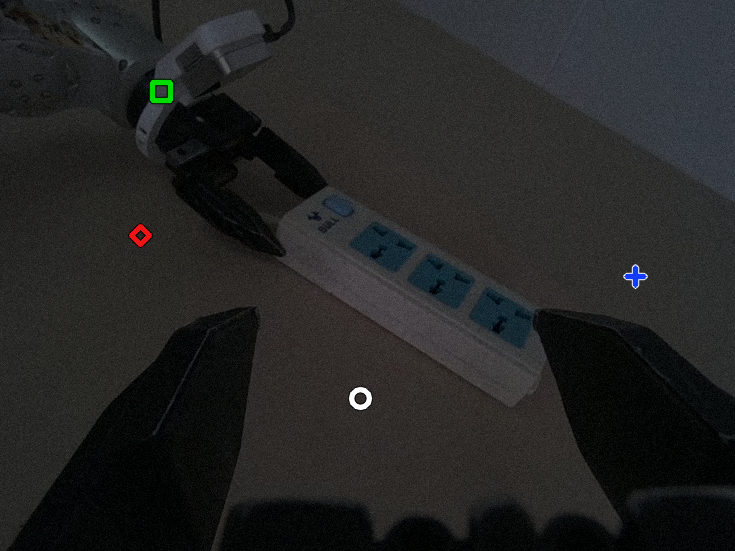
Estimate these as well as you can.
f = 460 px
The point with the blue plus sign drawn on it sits 16.3 inches from the camera.
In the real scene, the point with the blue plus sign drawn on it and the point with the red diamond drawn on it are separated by 16.2 inches, point to point.
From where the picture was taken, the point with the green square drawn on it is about 10.8 inches away.
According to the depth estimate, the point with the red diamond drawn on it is 11.2 inches from the camera.
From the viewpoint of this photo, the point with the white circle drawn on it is 9.8 inches away.
